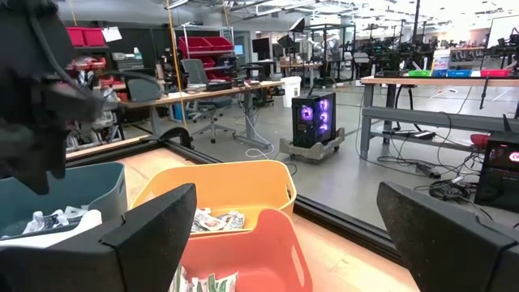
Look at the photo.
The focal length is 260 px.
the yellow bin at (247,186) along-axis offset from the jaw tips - 29.6 centimeters
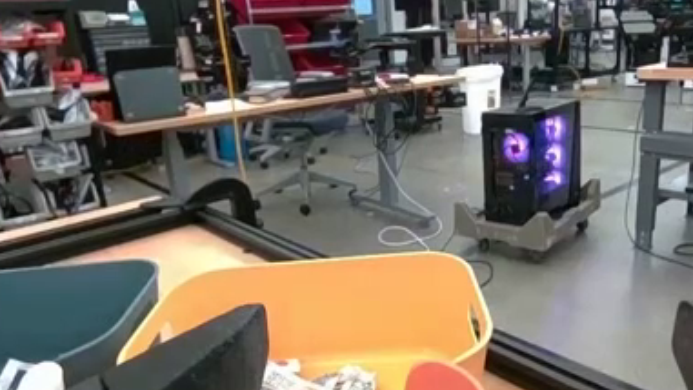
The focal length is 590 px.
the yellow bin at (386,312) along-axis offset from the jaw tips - 29.6 centimeters
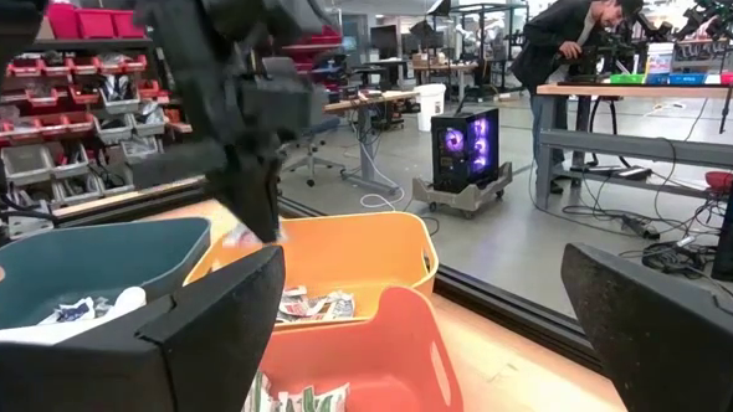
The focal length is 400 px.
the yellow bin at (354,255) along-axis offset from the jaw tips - 29.5 centimeters
